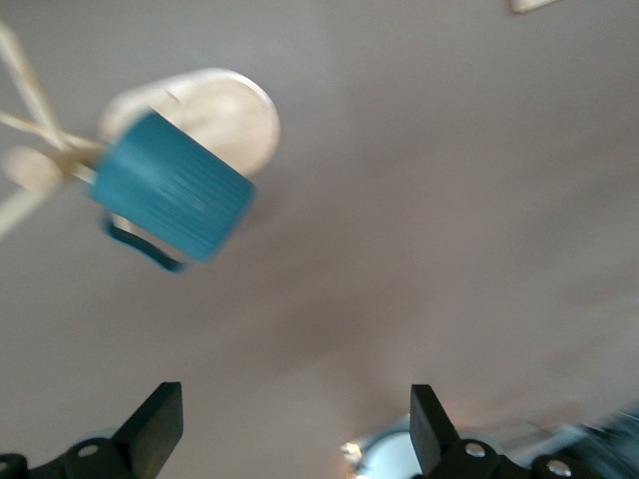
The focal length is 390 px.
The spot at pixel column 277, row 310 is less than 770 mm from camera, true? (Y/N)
Y

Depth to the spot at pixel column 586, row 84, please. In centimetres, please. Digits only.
63.2

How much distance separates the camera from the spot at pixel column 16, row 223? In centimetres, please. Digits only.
48.7

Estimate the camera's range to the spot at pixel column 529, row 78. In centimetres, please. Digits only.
60.5

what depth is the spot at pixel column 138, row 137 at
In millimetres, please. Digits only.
246

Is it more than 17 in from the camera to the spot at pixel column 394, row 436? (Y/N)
Y

